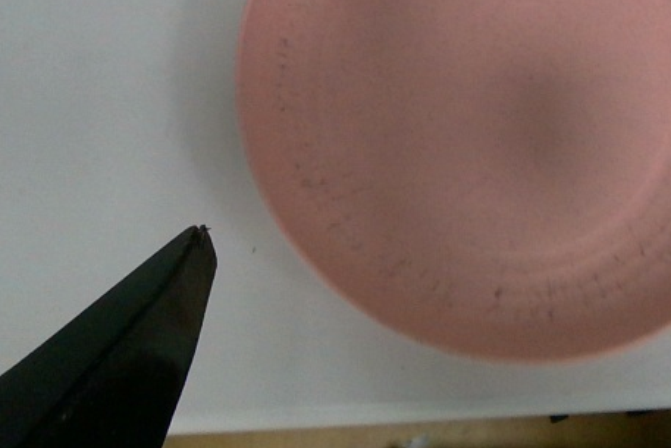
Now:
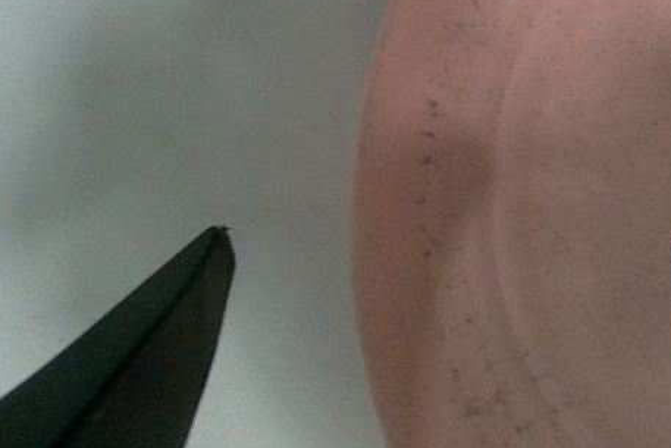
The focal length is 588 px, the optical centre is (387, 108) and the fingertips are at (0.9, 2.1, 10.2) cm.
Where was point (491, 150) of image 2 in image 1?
[318, 64]
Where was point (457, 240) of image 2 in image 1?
[299, 105]
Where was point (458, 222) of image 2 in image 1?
[300, 96]
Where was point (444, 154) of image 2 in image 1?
[291, 64]
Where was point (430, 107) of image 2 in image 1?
[283, 42]
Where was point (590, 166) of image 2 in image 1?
[370, 70]
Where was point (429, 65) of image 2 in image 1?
[281, 22]
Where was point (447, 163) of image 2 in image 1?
[294, 69]
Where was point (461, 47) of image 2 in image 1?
[300, 15]
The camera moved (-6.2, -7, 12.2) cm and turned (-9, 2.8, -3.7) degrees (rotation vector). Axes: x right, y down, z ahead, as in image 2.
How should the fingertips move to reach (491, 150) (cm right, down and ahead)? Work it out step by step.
In image 1: (318, 64)
Lens distortion: small
With the camera's turn undone = (318, 64) rotated by (9, -2.8, 3.7) degrees = (293, -37)
Shift in x = 293 - 491 = -198 px
Pixels from centre = 293 - 387 = -94 px
Depth = (focal length · move right - pixels from centre · move ahead) / shift = (588 · (-6.2) - (-94) · 12.2) / (-198) = (-3645.6 - (-1146.8)) / (-198) = -2498.8 / (-198) = 12.6 cm
Right of the camera = (x - centre x) · depth / focal length = (491 - 387) · 12.6 / 588 = 2.2 cm
Down from the camera = (y - centre y) · depth / focal length = (150 - 108) · 12.6 / 588 = 0.9 cm
From the fingertips = (right, down, depth) - fingertips = (2.2, 0.9, 12.6) - (0.9, 2.1, 10.2) = (1.3, -1.2, 2.4) cm
If I closed now, would that point be between the fingertips? no
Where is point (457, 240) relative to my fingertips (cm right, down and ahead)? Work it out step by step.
In image 1: (299, 105)
Lens distortion: small
With the camera's turn undone = (299, 105) rotated by (9, -2.8, 3.7) degrees = (271, 5)
Shift in y = 5 - 240 = -235 px
Pixels from centre = 5 - 108 = -103 px
Depth = (focal length · move down - pixels from centre · move ahead) / shift = (588 · (-7) - (-103) · 12.2) / (-235) = (-4116 - (-1256.6)) / (-235) = -2859.4 / (-235) = 12.2 cm
Right of the camera = (x - centre x) · depth / focal length = (457 - 387) · 12.2 / 588 = 1.5 cm
Down from the camera = (y - centre y) · depth / focal length = (240 - 108) · 12.2 / 588 = 2.7 cm
From the fingertips = (right, down, depth) - fingertips = (1.5, 2.7, 12.2) - (0.9, 2.1, 10.2) = (0.6, 0.6, 2.0) cm
If I closed now, would that point be between the fingertips? maybe
